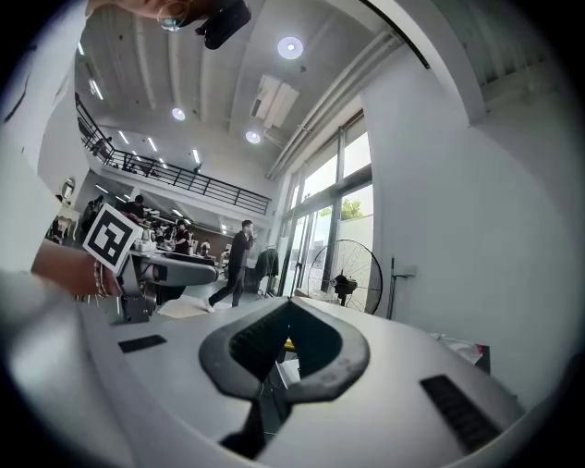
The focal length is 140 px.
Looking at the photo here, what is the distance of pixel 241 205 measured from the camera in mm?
5742

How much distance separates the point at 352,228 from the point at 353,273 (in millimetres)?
1006

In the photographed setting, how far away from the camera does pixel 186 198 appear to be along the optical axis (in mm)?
4547

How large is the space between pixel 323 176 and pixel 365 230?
2182 mm

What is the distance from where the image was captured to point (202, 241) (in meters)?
5.639

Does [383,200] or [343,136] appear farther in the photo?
[343,136]

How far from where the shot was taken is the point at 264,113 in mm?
3602

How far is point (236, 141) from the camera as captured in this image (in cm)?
538.1

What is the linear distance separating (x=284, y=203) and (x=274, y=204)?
2.042 feet

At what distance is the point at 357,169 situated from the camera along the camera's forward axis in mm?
2347

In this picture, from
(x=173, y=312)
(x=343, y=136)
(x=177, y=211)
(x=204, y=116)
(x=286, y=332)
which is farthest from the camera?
(x=177, y=211)

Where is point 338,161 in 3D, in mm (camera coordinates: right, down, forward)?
(1047, -1629, 2831)

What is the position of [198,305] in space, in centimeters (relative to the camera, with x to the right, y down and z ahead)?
(-183.0, 141.6, 225.2)

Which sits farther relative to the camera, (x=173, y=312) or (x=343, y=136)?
(x=343, y=136)

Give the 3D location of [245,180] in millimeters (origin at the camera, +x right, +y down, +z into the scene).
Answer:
(-2135, -2402, 5868)

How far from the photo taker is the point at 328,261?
232.2 cm

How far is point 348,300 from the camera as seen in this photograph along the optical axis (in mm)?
1192

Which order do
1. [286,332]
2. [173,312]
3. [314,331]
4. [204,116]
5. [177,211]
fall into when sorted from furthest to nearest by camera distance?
[177,211], [204,116], [173,312], [286,332], [314,331]

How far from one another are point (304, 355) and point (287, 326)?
0.083 feet

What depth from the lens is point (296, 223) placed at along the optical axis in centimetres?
413.0

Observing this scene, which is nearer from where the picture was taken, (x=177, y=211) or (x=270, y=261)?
(x=270, y=261)

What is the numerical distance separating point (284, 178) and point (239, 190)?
2.011 meters

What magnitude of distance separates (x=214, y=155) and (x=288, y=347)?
271.11 inches
